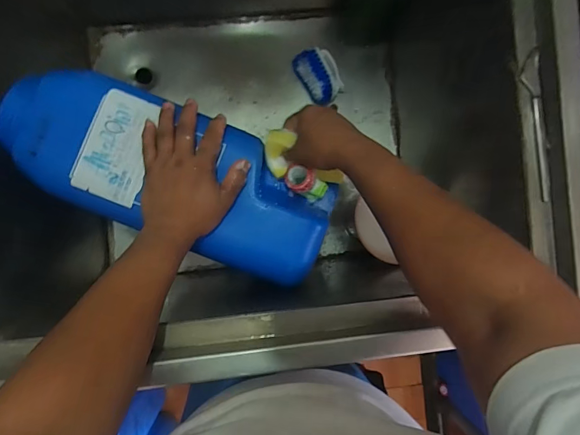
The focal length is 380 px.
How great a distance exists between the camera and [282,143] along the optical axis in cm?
46.7

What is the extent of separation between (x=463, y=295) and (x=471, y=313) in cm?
1.3

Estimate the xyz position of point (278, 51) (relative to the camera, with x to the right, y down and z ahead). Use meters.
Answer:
(-0.022, -0.333, 0.755)

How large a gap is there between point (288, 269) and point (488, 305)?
0.253 m

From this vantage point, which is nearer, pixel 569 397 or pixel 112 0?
pixel 569 397

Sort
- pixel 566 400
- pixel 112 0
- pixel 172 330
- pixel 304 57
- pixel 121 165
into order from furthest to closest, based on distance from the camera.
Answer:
pixel 112 0, pixel 304 57, pixel 121 165, pixel 172 330, pixel 566 400

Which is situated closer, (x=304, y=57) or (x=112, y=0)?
(x=304, y=57)

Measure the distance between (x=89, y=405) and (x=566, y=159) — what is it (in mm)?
480

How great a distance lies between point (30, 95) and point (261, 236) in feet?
1.024

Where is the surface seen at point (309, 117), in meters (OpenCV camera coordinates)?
(0.023, -0.115, 0.432)

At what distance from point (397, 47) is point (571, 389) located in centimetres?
74.5

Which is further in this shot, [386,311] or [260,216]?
[260,216]

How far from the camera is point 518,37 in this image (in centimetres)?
41.0

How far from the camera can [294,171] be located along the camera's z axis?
0.463m

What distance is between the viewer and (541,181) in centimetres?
40.6

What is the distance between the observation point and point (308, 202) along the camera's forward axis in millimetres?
499

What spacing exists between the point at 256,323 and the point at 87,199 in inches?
9.70

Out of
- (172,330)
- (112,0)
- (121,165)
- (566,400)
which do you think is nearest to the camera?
(566,400)

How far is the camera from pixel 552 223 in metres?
0.409

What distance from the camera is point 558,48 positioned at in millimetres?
387

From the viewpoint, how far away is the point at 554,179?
0.406 m

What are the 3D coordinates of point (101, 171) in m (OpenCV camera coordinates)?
(-0.221, -0.055, 0.443)

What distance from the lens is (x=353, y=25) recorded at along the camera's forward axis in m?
0.770
